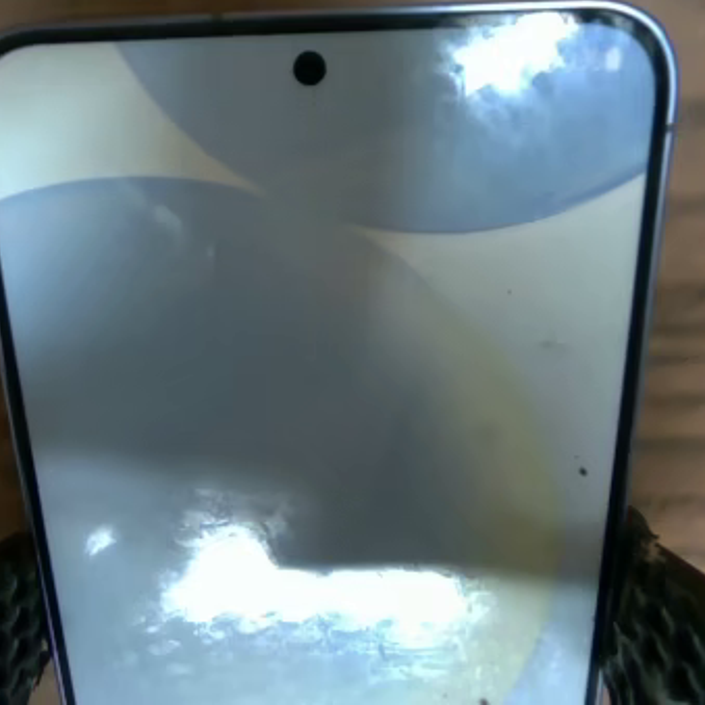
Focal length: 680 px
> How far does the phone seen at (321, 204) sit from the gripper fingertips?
about 0.052 meters
